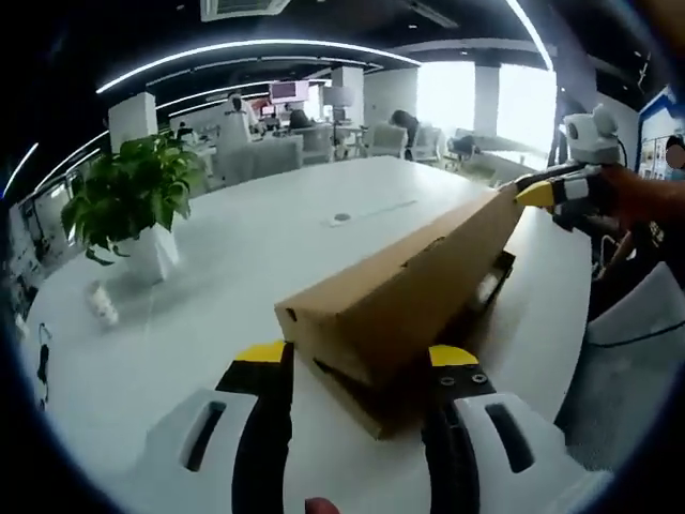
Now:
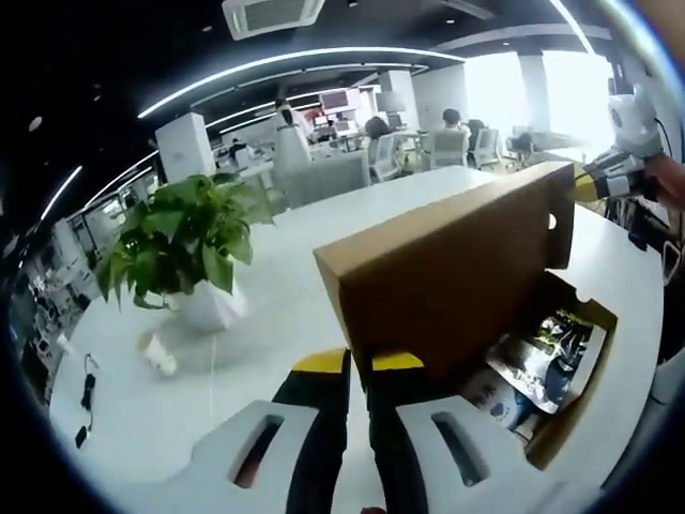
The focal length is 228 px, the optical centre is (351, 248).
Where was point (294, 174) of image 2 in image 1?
[234, 156]
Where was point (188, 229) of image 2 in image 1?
[142, 181]
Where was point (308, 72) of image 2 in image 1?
[264, 61]
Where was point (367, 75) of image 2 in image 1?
[320, 69]
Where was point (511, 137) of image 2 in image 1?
[453, 138]
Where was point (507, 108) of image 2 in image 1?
[455, 112]
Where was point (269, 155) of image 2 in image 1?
[213, 142]
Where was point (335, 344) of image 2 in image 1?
[254, 284]
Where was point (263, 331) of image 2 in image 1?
[195, 279]
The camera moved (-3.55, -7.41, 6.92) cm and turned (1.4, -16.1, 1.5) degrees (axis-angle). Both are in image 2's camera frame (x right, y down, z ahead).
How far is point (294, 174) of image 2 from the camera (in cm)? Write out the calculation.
Match in image 1: (234, 156)
Lens distortion: too large to triangulate
Depth ≈ 98.3 cm
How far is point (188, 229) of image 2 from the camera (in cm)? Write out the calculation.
Match in image 1: (142, 181)
Lens distortion: too large to triangulate
Depth ≈ 28.8 cm
